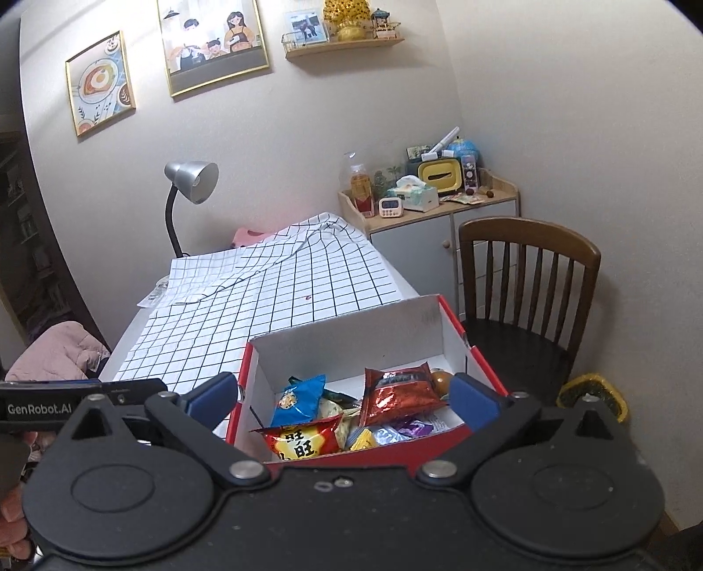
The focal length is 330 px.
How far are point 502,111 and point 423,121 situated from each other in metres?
0.346

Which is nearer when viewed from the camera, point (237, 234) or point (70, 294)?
point (237, 234)

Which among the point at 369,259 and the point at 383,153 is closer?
the point at 369,259

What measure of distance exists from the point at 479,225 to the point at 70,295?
3.209 m

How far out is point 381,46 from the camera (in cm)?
101.3

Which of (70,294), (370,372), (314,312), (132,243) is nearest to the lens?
(370,372)

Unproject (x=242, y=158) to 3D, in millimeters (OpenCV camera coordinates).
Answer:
(-391, -538, 1117)

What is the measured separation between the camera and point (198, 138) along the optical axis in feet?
3.415

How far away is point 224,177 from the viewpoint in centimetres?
113.4

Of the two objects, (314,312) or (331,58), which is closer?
(314,312)

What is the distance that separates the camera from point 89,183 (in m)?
0.983

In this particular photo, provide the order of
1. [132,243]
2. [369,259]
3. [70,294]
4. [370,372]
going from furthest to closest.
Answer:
[70,294], [132,243], [369,259], [370,372]

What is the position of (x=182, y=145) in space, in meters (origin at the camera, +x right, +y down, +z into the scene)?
(-0.622, -0.591, 1.035)

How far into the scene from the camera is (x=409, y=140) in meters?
1.208

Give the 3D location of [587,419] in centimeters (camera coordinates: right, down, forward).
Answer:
(7.1, 3.5, 7.2)

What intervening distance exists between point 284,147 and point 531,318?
1.057 metres

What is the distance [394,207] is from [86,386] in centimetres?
102.9

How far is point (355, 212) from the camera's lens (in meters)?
1.037

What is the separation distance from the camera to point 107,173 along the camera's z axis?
99.2cm

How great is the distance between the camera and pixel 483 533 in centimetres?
3.9

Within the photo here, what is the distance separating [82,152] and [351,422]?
142.8 cm

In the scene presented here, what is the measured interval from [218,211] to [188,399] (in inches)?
48.90

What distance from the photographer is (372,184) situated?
118.0 cm
